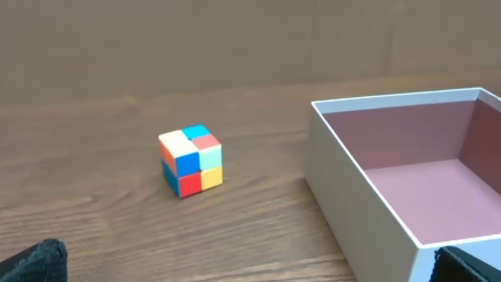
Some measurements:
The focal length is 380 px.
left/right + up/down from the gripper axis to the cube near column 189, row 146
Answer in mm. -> It's 60 millimetres left and 109 millimetres down.
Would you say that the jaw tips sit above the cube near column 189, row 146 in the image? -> No.
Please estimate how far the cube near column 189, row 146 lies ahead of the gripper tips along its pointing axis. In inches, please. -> About 10.0 inches, forward only.
